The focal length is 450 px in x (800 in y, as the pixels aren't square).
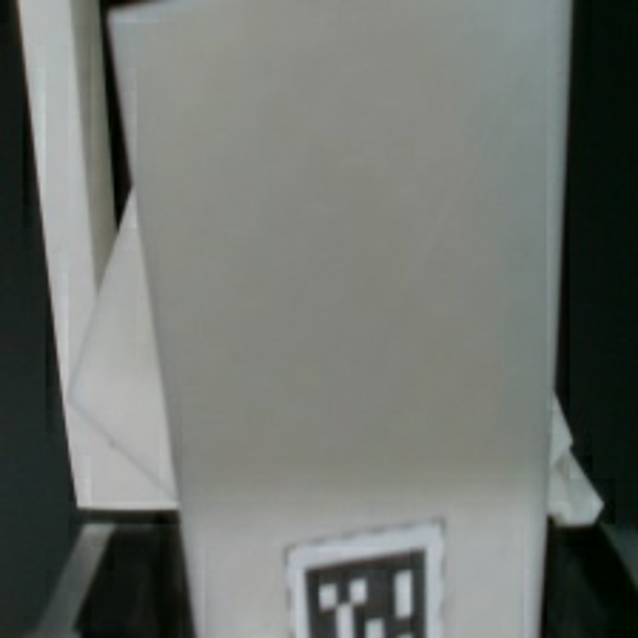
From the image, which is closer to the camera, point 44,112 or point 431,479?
point 431,479

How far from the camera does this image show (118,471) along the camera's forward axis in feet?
0.741

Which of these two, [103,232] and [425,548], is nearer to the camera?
[425,548]

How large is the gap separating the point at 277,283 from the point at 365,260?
12mm

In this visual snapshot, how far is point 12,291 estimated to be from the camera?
230 mm

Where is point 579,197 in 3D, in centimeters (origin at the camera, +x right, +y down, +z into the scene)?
(13.7, -3.5, 24.1)

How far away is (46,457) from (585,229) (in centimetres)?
30.3

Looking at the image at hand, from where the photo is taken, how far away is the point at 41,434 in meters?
0.247

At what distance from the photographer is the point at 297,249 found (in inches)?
2.29

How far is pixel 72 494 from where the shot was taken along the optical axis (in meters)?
0.254

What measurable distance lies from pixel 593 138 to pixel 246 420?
23.8cm

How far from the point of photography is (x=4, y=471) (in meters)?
0.250

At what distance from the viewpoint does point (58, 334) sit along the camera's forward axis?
0.210 m

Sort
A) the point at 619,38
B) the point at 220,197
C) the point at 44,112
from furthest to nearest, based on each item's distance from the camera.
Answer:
the point at 619,38, the point at 44,112, the point at 220,197

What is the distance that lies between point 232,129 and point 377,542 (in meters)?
0.038

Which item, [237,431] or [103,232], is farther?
[103,232]

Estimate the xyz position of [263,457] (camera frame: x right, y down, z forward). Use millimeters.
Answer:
(-8, 11, 63)

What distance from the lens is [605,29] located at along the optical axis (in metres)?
0.226

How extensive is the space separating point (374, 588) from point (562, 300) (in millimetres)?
225

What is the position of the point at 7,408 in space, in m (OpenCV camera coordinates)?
(-0.170, 0.029, 0.242)

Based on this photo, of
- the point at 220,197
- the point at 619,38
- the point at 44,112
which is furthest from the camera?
the point at 619,38

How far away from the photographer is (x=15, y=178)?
0.716 feet

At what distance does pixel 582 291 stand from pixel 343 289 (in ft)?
0.784
